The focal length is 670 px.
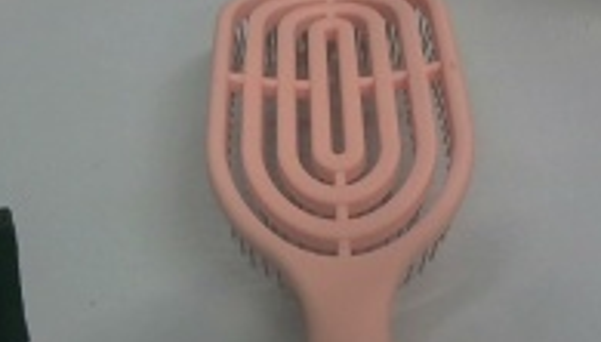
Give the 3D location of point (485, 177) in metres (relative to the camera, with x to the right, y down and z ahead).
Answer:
(0.059, 0.002, 0.215)

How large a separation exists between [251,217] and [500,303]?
75 mm

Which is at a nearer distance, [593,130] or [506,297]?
[506,297]

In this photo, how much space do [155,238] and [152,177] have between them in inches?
0.97

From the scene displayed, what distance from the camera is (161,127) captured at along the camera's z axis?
0.777ft

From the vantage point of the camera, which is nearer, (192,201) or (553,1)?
(192,201)

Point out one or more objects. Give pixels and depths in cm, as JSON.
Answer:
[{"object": "hairbrush", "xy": [343, 226], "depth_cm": 17.4}]

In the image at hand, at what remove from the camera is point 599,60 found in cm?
24.3

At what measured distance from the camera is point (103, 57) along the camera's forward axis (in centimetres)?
26.1

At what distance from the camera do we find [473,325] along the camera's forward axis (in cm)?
18.5

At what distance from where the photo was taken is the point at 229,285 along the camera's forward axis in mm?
197

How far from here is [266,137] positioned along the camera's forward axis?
0.646ft

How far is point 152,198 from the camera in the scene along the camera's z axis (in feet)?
0.716

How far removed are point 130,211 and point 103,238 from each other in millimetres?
13

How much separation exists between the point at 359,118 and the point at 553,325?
0.258ft

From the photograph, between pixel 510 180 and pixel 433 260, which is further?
pixel 510 180

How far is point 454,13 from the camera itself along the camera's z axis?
0.263 m

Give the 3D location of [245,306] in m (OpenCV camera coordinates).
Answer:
(-0.016, 0.040, 0.192)
